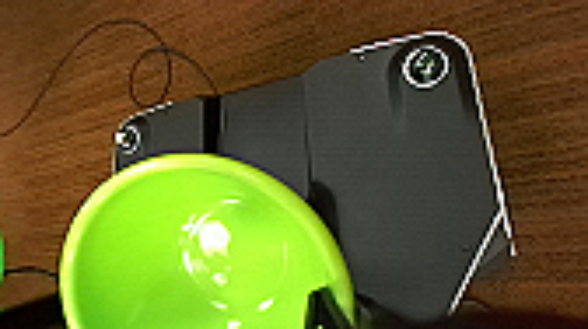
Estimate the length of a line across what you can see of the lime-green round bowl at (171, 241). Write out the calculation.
Physical span ≈ 12.2 cm
Edge pixels: (68, 241), (330, 241)
Apparent span = 330 - 68 = 262 px
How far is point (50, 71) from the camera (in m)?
1.004
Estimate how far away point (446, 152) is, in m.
0.390
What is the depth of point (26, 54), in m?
1.127
